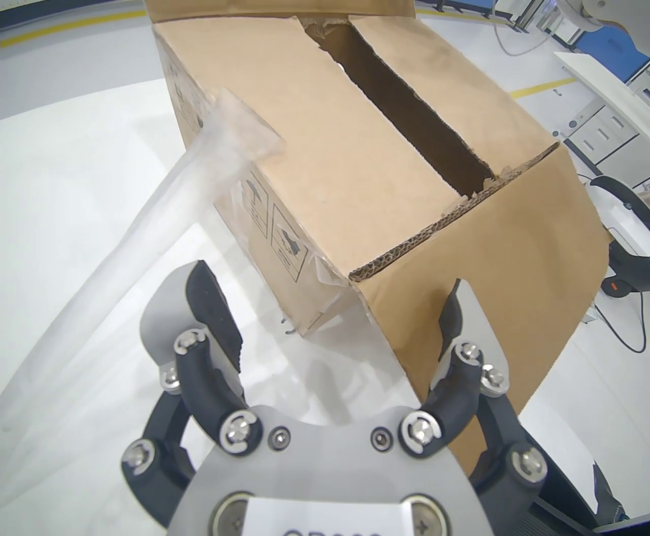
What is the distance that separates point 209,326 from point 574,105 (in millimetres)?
4399

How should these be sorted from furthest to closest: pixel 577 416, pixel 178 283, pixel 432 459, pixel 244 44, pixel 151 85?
pixel 577 416
pixel 151 85
pixel 244 44
pixel 178 283
pixel 432 459

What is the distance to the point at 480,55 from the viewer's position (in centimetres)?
241.6

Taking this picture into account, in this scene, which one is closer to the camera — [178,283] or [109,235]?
[178,283]

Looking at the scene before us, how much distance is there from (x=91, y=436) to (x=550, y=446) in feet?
2.84

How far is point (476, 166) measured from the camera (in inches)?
8.08

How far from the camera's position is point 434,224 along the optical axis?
139mm

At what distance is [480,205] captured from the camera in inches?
6.04

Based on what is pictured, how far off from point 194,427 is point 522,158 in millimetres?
373

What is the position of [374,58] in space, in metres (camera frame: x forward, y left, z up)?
(0.236, -0.044, 0.214)

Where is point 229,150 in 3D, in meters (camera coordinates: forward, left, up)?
(0.125, 0.053, 0.062)

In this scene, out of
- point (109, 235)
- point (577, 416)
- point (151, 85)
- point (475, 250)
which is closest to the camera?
point (475, 250)

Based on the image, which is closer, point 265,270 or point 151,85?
point 265,270

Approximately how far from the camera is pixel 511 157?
207mm

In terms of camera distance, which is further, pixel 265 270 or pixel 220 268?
pixel 220 268

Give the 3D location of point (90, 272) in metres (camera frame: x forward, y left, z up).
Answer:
(0.228, 0.238, -0.004)

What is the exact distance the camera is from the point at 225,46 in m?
0.16

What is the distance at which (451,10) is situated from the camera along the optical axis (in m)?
2.72

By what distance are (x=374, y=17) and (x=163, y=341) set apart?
0.37 metres

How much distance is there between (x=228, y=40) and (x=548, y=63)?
5095 mm

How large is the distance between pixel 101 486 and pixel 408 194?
31.1cm

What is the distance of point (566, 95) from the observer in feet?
8.76

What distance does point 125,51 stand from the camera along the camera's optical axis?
1219 mm
